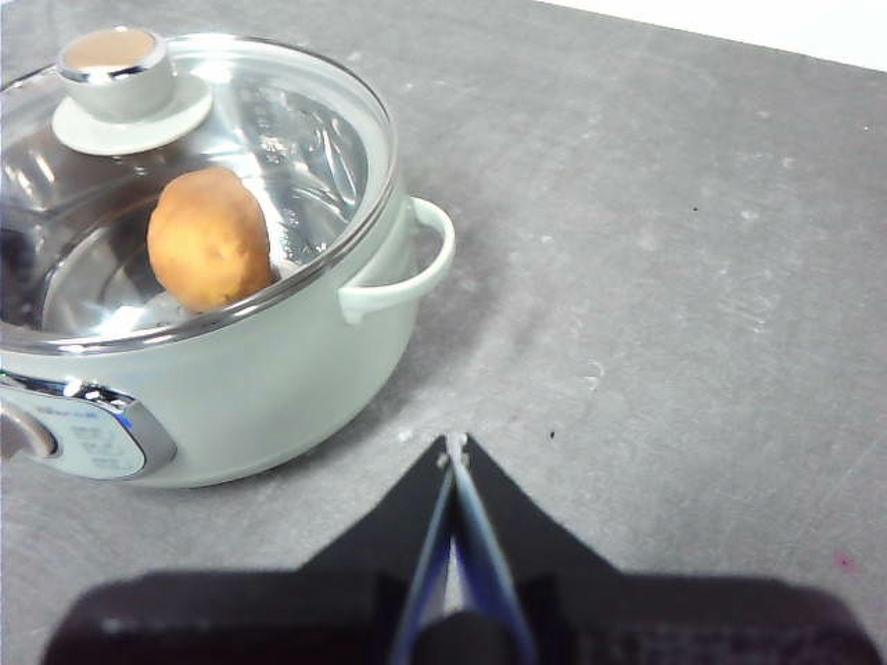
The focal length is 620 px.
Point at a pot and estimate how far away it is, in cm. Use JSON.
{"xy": [128, 387], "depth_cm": 25.4}
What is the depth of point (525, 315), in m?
0.42
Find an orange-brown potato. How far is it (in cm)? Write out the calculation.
Pixel: (208, 234)
Endpoints: (148, 254), (263, 225)
Size in the image = √((263 - 148)² + (254 - 225)²) = 119 px
True size ≈ 6.1 cm
Depth = focal length × true size / size in the image = 620 × 6.1 / 119 = 31.8 cm
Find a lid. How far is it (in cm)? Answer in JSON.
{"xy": [291, 121], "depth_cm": 37.7}
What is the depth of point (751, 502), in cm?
33.7
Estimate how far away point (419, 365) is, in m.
0.40
